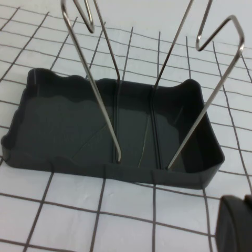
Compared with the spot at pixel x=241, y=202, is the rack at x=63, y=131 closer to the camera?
no

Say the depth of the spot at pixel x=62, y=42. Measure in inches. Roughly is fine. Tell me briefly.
The spot at pixel x=62, y=42 sits 19 inches from the camera.

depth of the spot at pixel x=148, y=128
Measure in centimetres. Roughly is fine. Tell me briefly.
The camera is separated from the spot at pixel x=148, y=128 by 37 centimetres.

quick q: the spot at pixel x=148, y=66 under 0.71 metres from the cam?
yes

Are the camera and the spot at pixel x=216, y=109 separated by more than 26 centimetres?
yes

